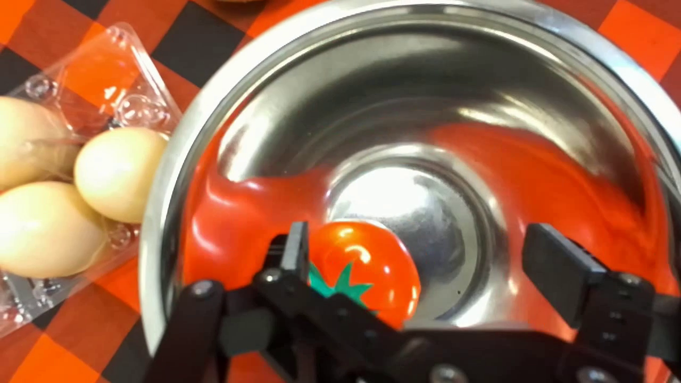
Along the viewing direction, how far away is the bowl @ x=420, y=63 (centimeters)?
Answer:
15.9 centimeters
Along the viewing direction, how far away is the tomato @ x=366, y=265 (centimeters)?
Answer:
17.6 centimeters
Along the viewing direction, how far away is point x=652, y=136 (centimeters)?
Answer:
13.2 centimeters
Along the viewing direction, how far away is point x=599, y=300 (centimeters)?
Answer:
9.9 centimeters
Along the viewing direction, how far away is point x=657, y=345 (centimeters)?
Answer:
11.4 centimeters
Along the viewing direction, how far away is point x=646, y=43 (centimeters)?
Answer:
20.7 centimeters
